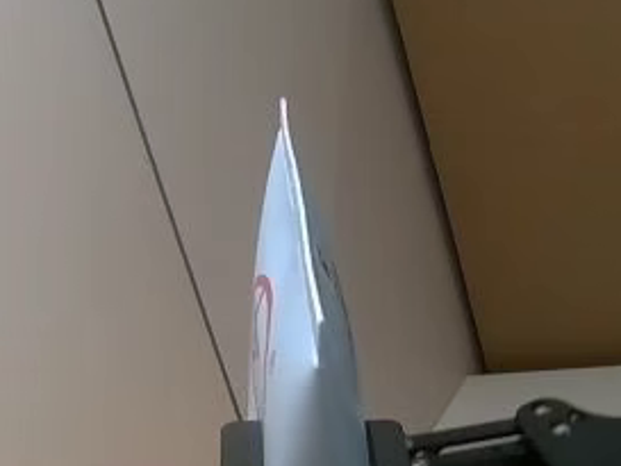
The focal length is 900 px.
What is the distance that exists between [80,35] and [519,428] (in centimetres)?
41.4

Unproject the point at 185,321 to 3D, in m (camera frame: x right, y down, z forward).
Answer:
(-0.087, 0.062, 0.617)

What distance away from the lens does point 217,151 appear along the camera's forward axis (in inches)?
26.74

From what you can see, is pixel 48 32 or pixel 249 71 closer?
pixel 48 32

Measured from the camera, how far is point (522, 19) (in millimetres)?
923

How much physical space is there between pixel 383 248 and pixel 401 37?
10.30 inches

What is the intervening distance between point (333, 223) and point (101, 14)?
1.019 feet

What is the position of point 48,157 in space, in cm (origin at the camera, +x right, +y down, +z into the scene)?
(-15.5, -4.4, 52.8)

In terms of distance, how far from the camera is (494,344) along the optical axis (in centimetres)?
103.7

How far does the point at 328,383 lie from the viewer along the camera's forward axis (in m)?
0.152

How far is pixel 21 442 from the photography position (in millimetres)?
477

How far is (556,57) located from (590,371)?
1.117ft

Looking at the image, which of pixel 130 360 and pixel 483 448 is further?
pixel 130 360

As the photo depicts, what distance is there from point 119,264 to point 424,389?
1.533 ft

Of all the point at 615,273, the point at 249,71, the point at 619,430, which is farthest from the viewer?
the point at 615,273

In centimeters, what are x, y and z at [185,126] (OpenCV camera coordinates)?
(-9.0, -7.6, 64.9)

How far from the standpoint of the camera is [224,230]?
67.3 cm

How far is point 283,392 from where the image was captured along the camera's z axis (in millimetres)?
152

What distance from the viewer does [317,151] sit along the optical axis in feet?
2.670

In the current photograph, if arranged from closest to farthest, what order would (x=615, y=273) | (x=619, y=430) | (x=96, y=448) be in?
(x=619, y=430)
(x=96, y=448)
(x=615, y=273)

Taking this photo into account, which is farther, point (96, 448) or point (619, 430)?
point (96, 448)

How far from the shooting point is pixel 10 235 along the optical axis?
0.493m

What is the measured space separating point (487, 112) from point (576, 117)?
0.092m
